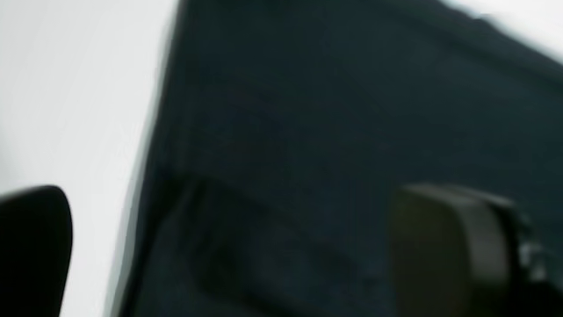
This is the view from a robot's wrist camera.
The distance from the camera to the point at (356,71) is 33 cm.
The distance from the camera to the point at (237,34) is 29 cm.
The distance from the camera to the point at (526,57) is 40 cm.
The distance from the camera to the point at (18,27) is 22 cm.
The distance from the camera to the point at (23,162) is 20 cm.
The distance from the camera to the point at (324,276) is 25 cm.
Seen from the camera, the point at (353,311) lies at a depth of 25 cm.
